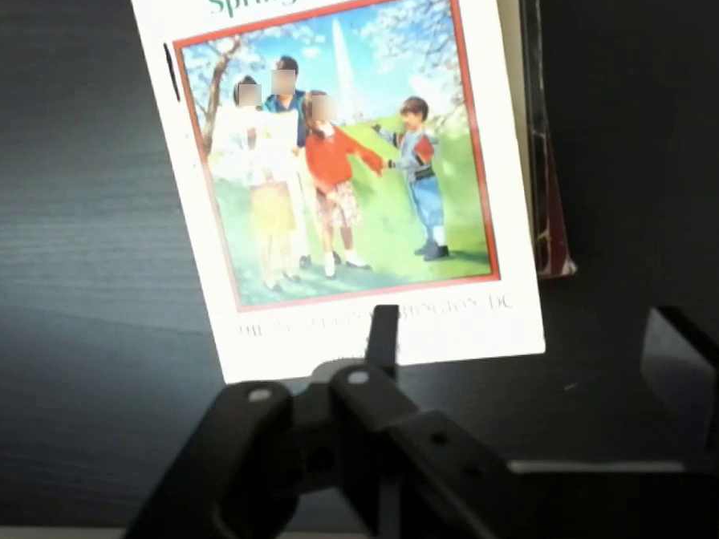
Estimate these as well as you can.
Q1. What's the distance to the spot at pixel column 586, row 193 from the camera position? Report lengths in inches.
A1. 9.8in

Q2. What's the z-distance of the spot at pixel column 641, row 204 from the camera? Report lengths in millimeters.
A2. 247mm

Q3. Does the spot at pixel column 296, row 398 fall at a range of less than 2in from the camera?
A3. no

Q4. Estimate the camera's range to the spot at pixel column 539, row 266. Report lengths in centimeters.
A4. 24.0cm

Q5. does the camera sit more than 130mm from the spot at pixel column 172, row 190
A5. yes

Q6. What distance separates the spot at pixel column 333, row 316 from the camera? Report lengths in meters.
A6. 0.254m

